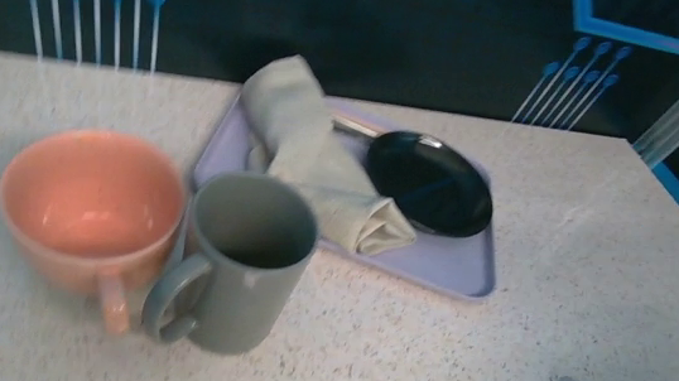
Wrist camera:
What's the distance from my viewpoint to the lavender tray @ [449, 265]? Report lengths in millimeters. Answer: Approx. 487 mm.
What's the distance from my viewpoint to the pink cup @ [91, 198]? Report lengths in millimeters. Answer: Approx. 369 mm.
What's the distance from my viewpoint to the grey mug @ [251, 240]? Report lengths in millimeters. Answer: Approx. 346 mm.
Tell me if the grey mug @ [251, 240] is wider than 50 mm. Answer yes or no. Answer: Yes.
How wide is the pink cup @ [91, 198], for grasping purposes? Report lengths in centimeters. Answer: Approx. 11.9 cm.
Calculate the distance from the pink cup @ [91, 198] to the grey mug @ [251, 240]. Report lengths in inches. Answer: Approx. 5.1 in.
